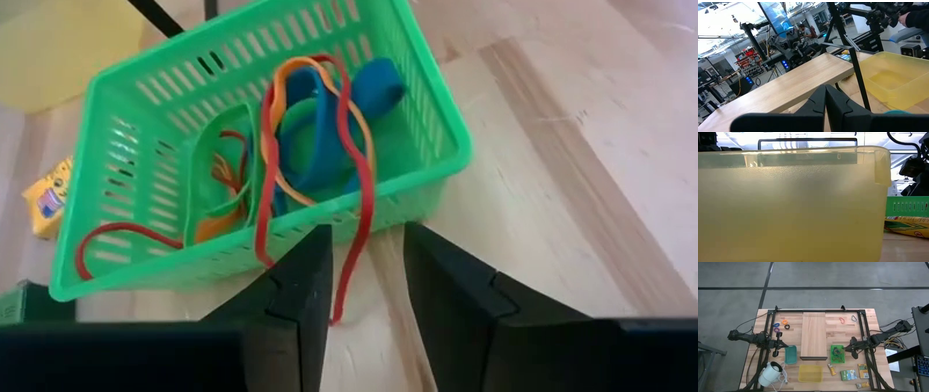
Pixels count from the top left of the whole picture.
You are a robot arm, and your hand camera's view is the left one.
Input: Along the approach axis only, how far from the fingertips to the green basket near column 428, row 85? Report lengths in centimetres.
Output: 3.0
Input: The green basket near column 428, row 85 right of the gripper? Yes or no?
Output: yes
